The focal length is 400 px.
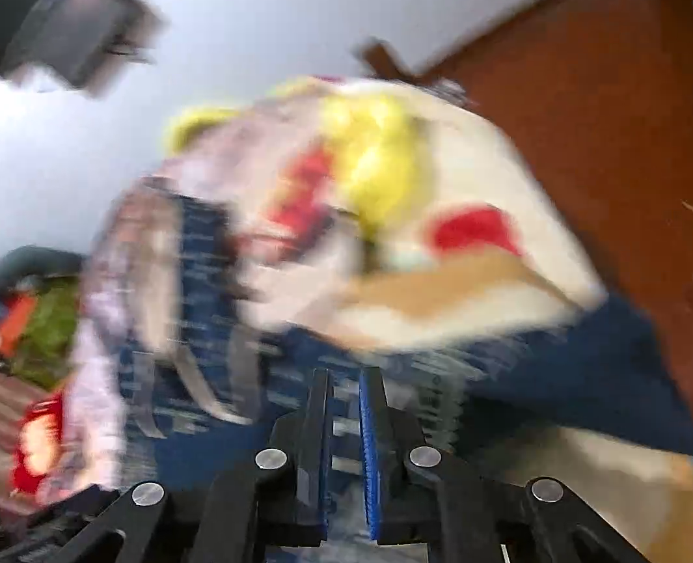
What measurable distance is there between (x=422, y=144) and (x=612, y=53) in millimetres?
1111

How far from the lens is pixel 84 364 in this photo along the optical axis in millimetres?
693

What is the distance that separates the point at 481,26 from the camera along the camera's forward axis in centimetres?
130.0

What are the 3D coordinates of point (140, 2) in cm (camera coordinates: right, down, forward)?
(-70.2, -95.0, 98.5)

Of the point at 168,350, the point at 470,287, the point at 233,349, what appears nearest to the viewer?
the point at 470,287

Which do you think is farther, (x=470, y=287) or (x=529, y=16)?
(x=529, y=16)

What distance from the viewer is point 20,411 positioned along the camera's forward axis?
1.423 meters

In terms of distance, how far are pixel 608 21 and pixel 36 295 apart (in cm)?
264.5

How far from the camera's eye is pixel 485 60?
1.310 meters

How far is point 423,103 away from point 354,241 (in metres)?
0.283

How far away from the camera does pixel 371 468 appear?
7.9cm

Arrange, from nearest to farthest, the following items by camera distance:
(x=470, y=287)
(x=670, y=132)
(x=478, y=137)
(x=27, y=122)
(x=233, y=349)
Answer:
1. (x=470, y=287)
2. (x=233, y=349)
3. (x=478, y=137)
4. (x=670, y=132)
5. (x=27, y=122)

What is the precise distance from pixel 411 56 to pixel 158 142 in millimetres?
1048

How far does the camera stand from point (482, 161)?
40.4 centimetres

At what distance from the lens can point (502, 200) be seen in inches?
14.34

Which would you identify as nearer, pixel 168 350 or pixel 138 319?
pixel 168 350

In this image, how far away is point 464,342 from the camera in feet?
0.706

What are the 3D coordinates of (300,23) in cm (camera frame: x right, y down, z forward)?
(-15.9, -90.6, 119.5)

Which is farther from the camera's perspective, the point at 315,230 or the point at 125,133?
the point at 125,133

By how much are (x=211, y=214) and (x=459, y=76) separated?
131.0 cm

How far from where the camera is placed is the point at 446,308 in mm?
238

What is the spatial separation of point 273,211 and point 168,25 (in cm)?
115.3

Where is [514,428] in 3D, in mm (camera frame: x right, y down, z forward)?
(88, 78, 188)
